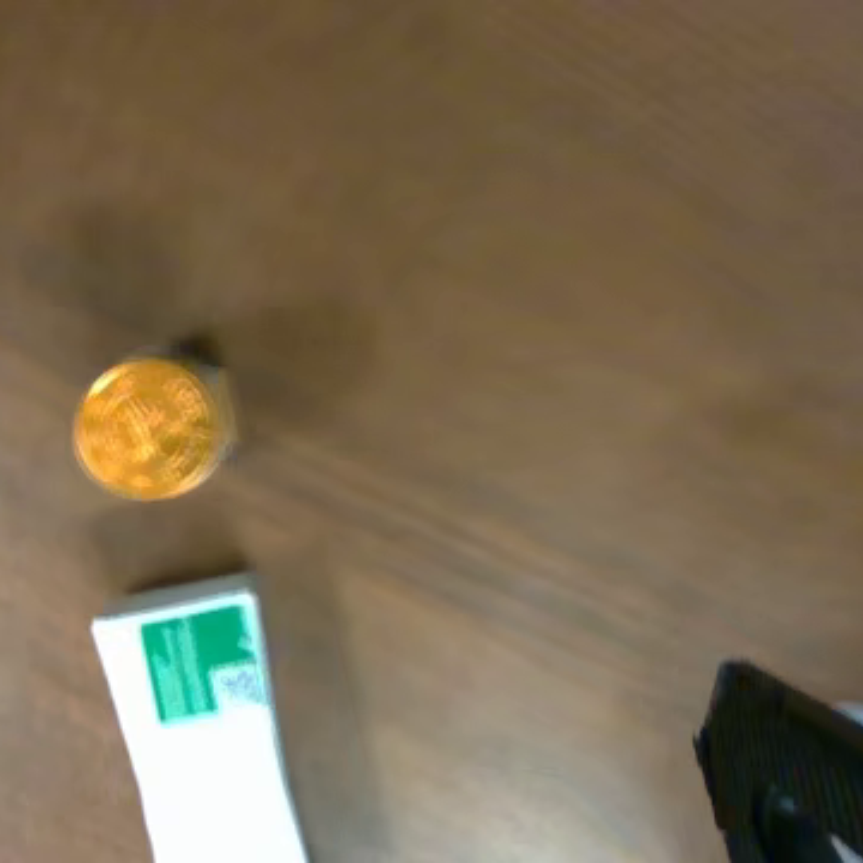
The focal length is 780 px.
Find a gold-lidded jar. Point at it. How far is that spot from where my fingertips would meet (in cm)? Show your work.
Where the fingertips would meet: pixel (328, 708), depth ≈ 9.5 cm
Gold-lidded jar: pixel (154, 430), depth ≈ 21.5 cm
Ahead = object depth − fingertip depth = 21.5 − 9.5 = 12.0 cm
Right of the fingertips ≈ -4.9 cm
Down from the fingertips ≈ -3.5 cm
Straight-line distance = √(ahead² + right² + down²) = √(12.0² + (-4.9)² + (-3.5)²) = 13.4 cm
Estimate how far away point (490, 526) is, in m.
0.273
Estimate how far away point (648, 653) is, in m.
0.278
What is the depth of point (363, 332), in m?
0.266
